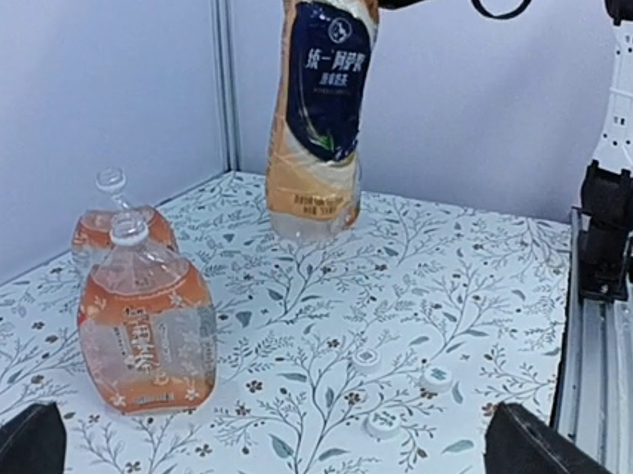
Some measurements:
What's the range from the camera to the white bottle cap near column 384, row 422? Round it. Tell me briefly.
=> I'd estimate 40 cm.
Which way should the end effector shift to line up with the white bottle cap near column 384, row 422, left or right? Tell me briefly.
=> Should be right.
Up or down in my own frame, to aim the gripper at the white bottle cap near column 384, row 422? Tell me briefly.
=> You'd move down.
